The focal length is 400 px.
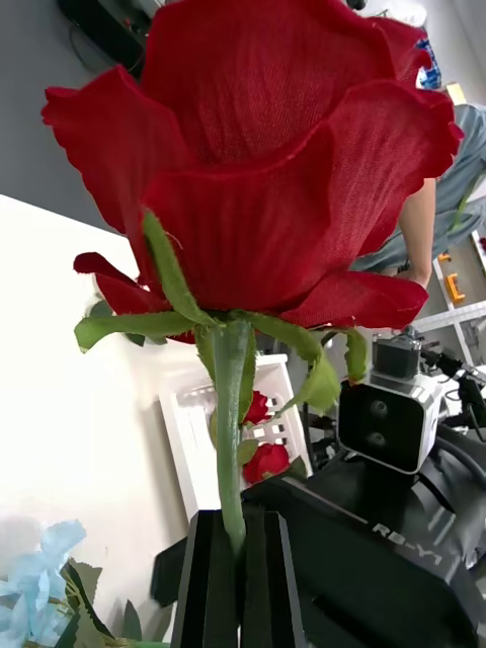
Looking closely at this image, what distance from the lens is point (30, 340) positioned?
16.75 inches

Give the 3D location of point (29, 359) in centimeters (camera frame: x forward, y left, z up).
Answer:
(41.8, 22.3, -3.8)

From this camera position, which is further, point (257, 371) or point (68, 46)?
point (68, 46)

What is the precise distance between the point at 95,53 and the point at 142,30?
0.33 meters

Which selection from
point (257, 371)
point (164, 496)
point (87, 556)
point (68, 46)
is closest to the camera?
point (87, 556)

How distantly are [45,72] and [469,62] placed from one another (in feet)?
16.20

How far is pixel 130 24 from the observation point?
2157mm

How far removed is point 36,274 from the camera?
45.9cm

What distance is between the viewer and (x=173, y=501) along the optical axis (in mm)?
546

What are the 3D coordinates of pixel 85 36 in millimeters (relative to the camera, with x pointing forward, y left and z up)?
(2104, 832, 1543)

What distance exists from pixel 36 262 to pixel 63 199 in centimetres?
130.3

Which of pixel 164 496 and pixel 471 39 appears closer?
pixel 164 496

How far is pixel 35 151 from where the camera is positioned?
1549 millimetres

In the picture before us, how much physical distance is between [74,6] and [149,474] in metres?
2.41

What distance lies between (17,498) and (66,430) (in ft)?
0.27

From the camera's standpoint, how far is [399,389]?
0.571 feet

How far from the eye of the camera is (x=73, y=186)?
5.503 feet

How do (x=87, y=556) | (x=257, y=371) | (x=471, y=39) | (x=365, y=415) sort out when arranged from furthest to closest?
(x=471, y=39) > (x=257, y=371) > (x=87, y=556) > (x=365, y=415)

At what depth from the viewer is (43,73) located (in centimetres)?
172.5

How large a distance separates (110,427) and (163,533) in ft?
0.52

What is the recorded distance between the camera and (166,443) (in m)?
0.57

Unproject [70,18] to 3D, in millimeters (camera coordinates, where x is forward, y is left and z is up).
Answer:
(2014, 873, 1570)

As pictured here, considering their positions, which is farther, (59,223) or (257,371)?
(257,371)
